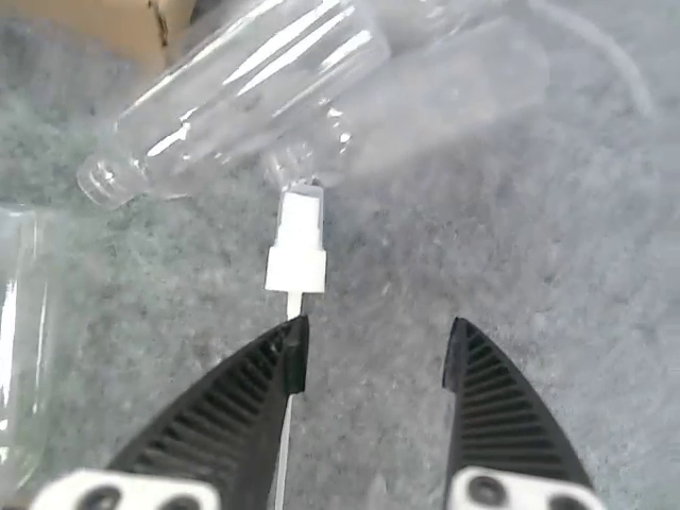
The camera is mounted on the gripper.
<question>The frosted bottle at (446, 96) closer than 17 inches to the lens?
a) Yes
b) No</question>
<answer>a</answer>
<question>From this vantage point, how far off is the point at (51, 227)?
a) 14.3 inches
b) 7.1 inches
c) 3.6 inches
d) 28.8 inches</question>
<answer>b</answer>
<question>Need to know if the point at (507, 123) is further from the camera than the point at (160, 207).
a) No
b) Yes</question>
<answer>b</answer>
<question>How far off is the point at (597, 137) from whoever took this picture?
a) 5.4 inches
b) 9.8 inches
c) 1.7 inches
d) 3.0 inches</question>
<answer>b</answer>
<question>The point at (461, 15) is how far from the camera?
a) 2.7 inches
b) 8.9 inches
c) 1.5 inches
d) 4.9 inches</question>
<answer>b</answer>
<question>How far off is the point at (398, 409) from whoever took this picture?
a) 6.2 inches
b) 8.8 inches</question>
<answer>b</answer>
<question>What's the camera depth reading for the point at (384, 206)?
a) 5.6 inches
b) 8.5 inches
c) 13.0 inches</question>
<answer>b</answer>
